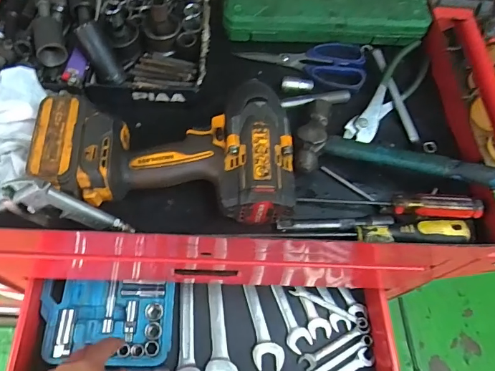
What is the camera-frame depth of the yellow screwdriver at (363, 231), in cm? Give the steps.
Edges: (281, 231), (472, 231)
Actual size across the view: about 19.8 cm
Apparent size = 472 - 281 = 191 px
Focal length: about 410 px
Distance = focal length * actual size / apparent size = 410 * 19.8 / 191 = 42.5 cm
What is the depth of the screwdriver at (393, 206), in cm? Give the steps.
Edges: (296, 200), (483, 208)
Actual size across the view: about 20.5 cm
Apparent size = sqrt((483 - 296)^2 + (208 - 200)^2) = 187 px
Distance = focal length * actual size / apparent size = 410 * 20.5 / 187 = 44.9 cm
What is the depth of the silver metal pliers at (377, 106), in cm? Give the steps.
Edges: (420, 42), (344, 138)
Actual size across the view: about 15.7 cm
Apparent size = sqrt((420 - 344)^2 + (138 - 42)^2) = 122 px
Distance = focal length * actual size / apparent size = 410 * 15.7 / 122 = 52.8 cm
